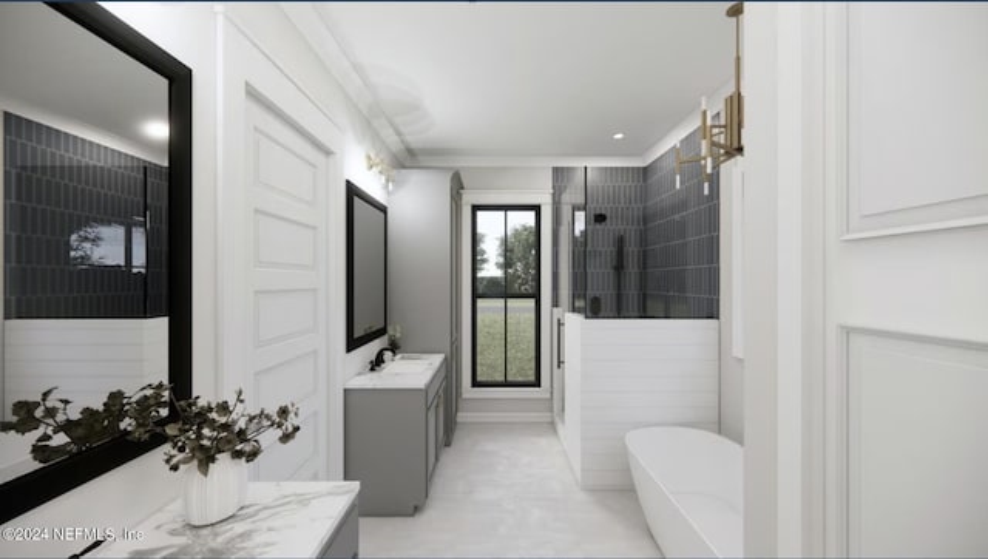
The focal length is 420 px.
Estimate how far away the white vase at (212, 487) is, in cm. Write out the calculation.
Opposite edges: (221, 455), (221, 521)
Real size ≈ 15.8 cm
Apparent size = 521 − 455 = 66 px
Distance = focal length × real size ÷ apparent size = 420 × 15.8 ÷ 66 = 100.5 cm
